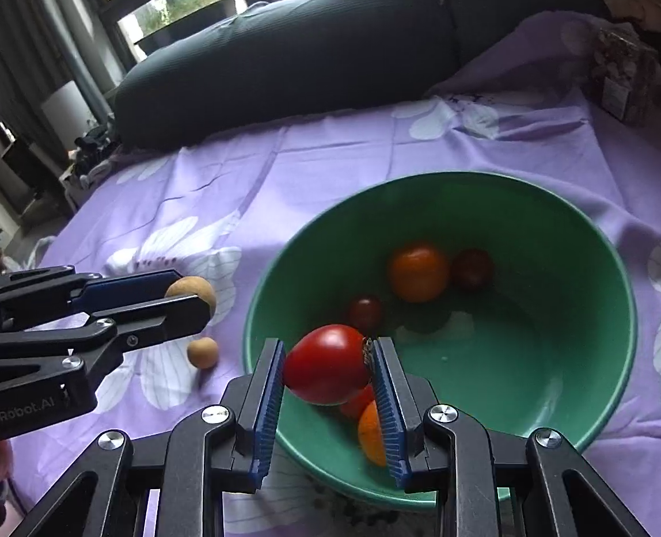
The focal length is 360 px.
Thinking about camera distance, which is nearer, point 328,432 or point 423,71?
point 328,432

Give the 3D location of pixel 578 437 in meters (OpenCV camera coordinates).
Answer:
(0.096, 0.066, 0.102)

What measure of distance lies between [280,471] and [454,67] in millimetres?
575

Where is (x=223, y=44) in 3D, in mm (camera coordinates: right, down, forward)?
(-200, -417, 545)

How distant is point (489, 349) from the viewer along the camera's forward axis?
0.692 ft

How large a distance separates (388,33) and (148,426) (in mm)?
600

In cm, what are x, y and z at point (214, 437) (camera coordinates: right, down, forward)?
(-2.7, 3.9, 7.2)

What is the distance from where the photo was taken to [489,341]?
0.214 meters

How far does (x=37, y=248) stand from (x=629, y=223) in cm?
109.5

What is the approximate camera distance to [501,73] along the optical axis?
0.424 m

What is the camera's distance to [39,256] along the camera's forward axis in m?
0.678

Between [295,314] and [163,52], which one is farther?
[163,52]

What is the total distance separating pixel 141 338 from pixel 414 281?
0.562 feet

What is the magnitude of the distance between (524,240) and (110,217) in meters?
0.595

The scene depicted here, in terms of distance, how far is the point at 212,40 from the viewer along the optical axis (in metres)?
0.558

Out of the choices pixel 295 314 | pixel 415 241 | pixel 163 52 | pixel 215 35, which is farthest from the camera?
pixel 163 52

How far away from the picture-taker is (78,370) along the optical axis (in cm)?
8.4

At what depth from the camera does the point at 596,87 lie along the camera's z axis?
0.353 m

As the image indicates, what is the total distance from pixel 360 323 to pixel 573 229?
0.151 meters

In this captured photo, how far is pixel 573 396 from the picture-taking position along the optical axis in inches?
5.79

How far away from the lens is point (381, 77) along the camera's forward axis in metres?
0.508

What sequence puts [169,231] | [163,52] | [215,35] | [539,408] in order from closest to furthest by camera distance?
[539,408], [169,231], [215,35], [163,52]

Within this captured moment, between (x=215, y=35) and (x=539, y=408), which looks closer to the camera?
(x=539, y=408)
